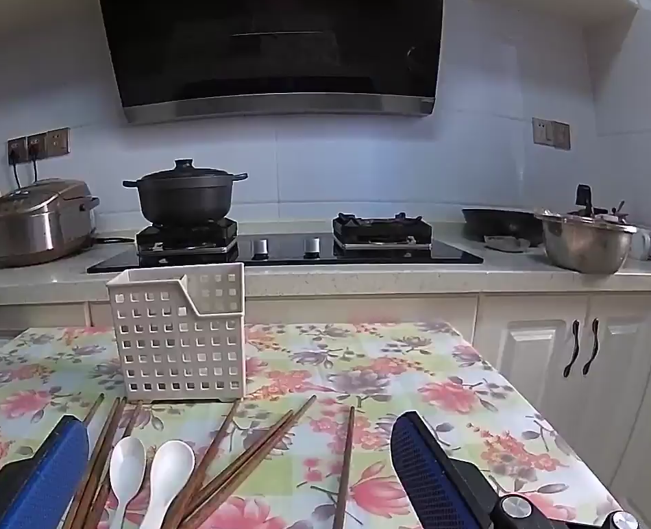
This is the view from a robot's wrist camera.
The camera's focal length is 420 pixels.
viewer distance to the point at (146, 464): 13 inches.
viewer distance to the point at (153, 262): 32 inches.
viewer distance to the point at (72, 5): 39 inches.
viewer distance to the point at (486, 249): 39 inches.
